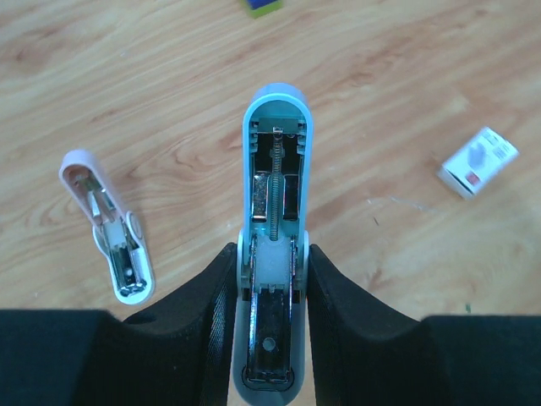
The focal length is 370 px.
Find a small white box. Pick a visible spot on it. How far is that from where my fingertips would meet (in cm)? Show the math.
Where the fingertips would meet: at (272, 252), depth ~ 14.9 cm
Small white box: at (468, 171), depth ~ 27.6 cm
Forward = object depth - fingertip depth = 27.6 - 14.9 = 12.7 cm
Right of the fingertips ~ 14.8 cm
Down from the fingertips ~ -4.5 cm
Total distance = sqrt(forward**2 + right**2 + down**2) = sqrt(12.7**2 + 14.8**2 + (-4.5)**2) = 20.0 cm
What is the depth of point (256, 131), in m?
0.115
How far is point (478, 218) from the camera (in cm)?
27.8
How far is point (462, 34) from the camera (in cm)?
34.7
